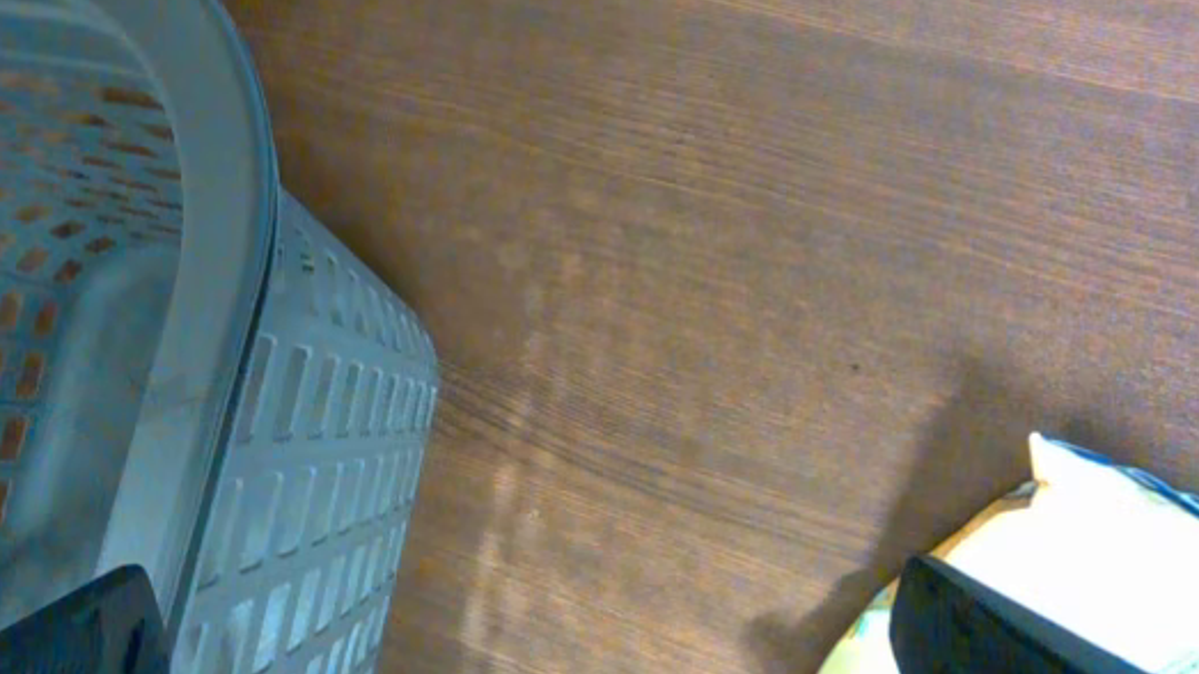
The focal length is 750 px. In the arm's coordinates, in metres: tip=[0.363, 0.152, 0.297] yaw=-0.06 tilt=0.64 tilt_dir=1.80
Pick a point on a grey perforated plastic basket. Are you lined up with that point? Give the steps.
Grey perforated plastic basket: pixel (120, 372)
Spot straight below the gripper: (650, 495)
Error right in the image ≈ -0.305 m
Error up in the image ≈ 0.065 m
Image right, in the arm's axes = (cos(yaw), sin(yaw)) = (cos(-0.06), sin(-0.06)) = (0.998, -0.060)
Image up, in the arm's axes = (-sin(yaw), cos(yaw)) = (0.060, 0.998)
Move = error right × image right + error up × image up = -0.305 × (0.998, -0.060) + 0.065 × (0.060, 0.998) = (-0.300, 0.083) m
Target = tip + move = (0.363, 0.152) + (-0.300, 0.083) = (0.063, 0.235) m
Distance to move = √((-0.300)² + 0.083²) = 0.311 m
Lined up (within 0.02 m)? 0.311 ≥ 0.02, so no
